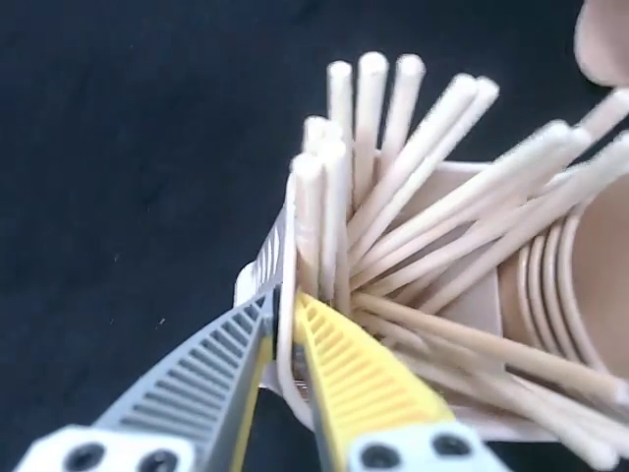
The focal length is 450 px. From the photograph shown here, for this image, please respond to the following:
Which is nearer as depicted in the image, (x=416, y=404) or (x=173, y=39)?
(x=416, y=404)

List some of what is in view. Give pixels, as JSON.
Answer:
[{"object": "chopsticks", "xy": [442, 237]}]

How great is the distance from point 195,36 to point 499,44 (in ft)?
0.716

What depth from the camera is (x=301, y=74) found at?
31.1 cm

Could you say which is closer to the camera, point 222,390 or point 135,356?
point 222,390

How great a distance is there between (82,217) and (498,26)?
1.053 ft

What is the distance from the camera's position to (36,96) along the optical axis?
29.5 cm

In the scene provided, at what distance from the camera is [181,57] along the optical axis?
306 millimetres

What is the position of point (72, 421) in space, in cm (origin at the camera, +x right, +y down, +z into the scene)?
(-14.1, 11.6, 27.4)

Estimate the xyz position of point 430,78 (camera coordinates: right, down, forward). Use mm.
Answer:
(91, -109, 318)

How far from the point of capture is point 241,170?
0.299m

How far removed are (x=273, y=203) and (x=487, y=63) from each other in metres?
0.186

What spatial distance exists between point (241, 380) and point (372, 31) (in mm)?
289

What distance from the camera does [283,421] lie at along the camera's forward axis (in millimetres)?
281

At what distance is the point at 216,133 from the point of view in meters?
0.301

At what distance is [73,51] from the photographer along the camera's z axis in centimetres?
30.1

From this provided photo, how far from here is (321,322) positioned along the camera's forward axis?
11.9cm
